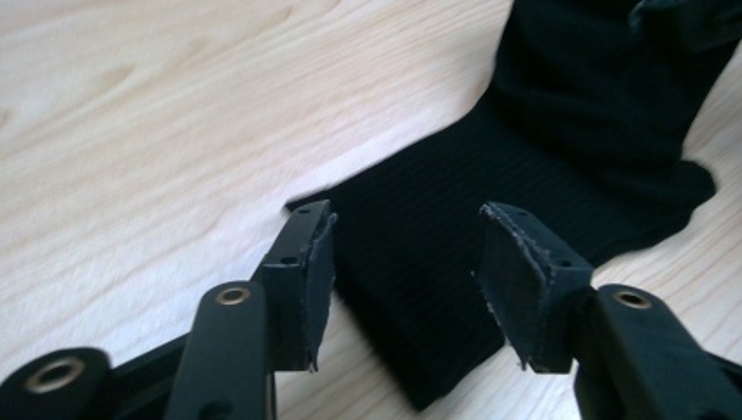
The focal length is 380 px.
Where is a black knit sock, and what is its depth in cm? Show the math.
Pixel: (562, 147)
Edge pixels: (341, 295), (682, 56)
Size in pixels = √((682 - 341)² + (295 - 56)²) = 416 px
Physical size ≈ 15.8 cm
Distance = focal length · physical size / size in pixels = 380 · 15.8 / 416 = 14.4 cm
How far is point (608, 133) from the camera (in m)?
0.152
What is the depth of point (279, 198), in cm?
14.6
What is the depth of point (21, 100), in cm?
16.1
